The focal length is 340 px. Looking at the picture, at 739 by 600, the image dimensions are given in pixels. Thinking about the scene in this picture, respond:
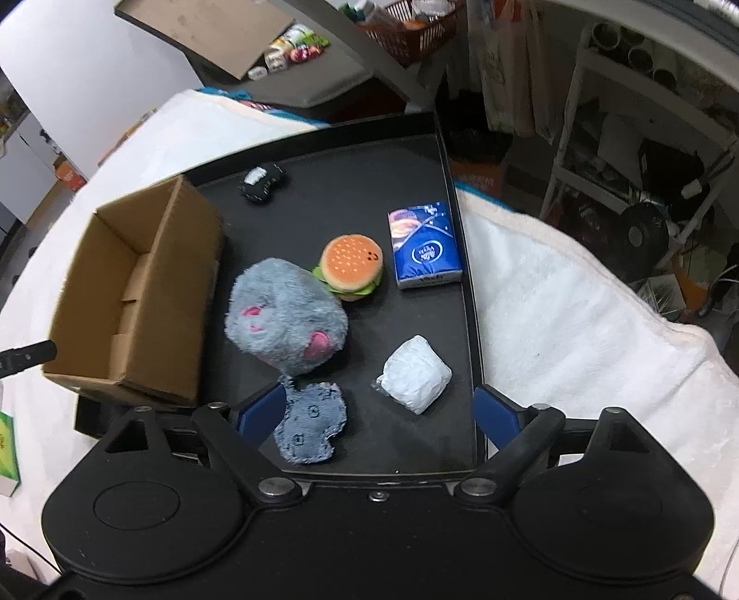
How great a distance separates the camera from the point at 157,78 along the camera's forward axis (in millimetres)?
1118

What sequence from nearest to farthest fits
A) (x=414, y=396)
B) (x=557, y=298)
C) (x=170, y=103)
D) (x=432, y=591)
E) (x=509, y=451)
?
1. (x=432, y=591)
2. (x=509, y=451)
3. (x=414, y=396)
4. (x=557, y=298)
5. (x=170, y=103)

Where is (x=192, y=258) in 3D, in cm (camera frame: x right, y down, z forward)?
(-16.8, -4.2, 27.7)

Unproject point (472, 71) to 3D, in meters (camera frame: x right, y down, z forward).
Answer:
(0.228, -0.569, 0.676)

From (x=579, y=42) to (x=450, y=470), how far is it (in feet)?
1.857

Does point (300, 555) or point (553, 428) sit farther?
point (553, 428)

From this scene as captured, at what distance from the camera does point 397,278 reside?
26.8cm

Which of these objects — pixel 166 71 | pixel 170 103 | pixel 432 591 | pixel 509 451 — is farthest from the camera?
pixel 166 71

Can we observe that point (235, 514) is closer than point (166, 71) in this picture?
Yes

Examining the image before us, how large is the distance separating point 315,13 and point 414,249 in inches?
14.86

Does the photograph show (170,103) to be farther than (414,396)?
Yes

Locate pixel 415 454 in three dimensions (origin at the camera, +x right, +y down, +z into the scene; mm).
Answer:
(26, 106, 227)

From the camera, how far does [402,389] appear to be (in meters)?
0.221

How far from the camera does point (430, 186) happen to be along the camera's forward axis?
12.79 inches

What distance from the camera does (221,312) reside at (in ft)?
1.020

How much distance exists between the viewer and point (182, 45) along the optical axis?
511mm

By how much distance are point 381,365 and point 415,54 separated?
0.538 m

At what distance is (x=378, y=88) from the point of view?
1.909 feet

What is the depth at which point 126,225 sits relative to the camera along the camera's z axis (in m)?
0.307

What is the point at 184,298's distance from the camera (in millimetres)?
261

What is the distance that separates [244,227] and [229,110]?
0.315 m

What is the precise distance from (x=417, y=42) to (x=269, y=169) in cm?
35.9

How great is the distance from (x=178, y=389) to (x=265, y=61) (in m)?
0.782
